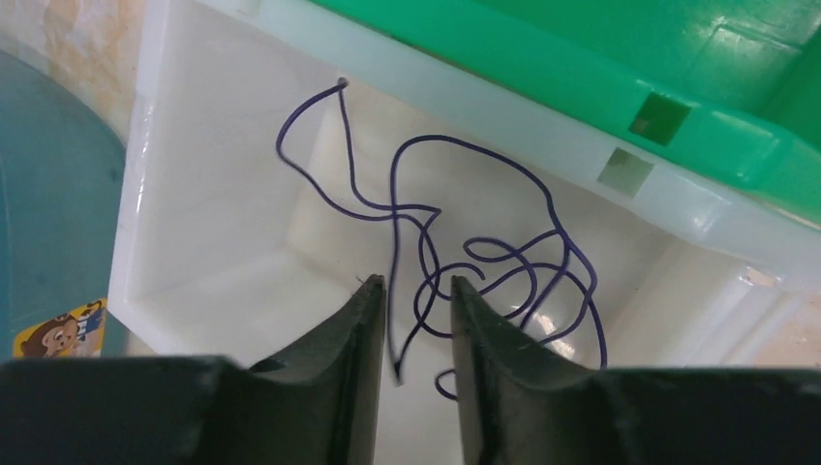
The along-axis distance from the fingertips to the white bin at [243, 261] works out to 1.0 inches.
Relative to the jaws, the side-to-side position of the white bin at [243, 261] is 3.0 inches to the left.
